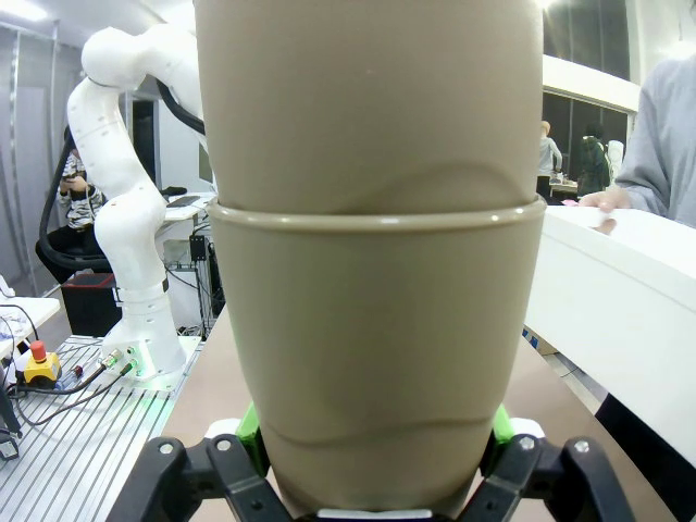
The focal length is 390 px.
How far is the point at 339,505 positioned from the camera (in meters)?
0.090

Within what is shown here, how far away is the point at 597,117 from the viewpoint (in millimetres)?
5019

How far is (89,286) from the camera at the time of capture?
6.353ft

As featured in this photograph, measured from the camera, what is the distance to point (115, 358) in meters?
0.741

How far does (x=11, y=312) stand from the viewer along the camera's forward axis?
30.47 inches

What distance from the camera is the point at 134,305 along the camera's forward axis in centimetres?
73.6

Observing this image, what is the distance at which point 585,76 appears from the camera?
15.444ft

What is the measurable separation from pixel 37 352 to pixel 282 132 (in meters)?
0.951

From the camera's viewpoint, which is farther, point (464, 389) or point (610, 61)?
point (610, 61)

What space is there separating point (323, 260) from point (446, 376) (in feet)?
0.110

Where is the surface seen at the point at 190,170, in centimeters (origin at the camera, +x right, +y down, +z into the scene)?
(-170.8, -117.8, 393.7)

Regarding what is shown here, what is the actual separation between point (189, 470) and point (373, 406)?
0.170 ft

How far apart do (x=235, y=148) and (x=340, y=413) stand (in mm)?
55

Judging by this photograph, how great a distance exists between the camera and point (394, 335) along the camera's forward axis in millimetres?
67

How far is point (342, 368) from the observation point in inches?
2.81

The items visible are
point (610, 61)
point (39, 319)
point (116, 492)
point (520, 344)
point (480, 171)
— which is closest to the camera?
point (480, 171)

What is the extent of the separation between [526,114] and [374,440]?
0.072 meters

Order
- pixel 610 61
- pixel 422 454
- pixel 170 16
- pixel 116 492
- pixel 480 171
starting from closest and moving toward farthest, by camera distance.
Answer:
pixel 480 171 → pixel 422 454 → pixel 116 492 → pixel 170 16 → pixel 610 61

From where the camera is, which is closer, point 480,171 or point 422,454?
point 480,171

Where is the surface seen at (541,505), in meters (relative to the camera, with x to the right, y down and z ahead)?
(0.211, 0.247, 0.340)

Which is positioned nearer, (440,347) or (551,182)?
(440,347)

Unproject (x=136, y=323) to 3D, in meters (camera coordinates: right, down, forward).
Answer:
(-0.454, 0.098, 0.756)

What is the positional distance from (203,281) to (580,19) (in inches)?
246.08
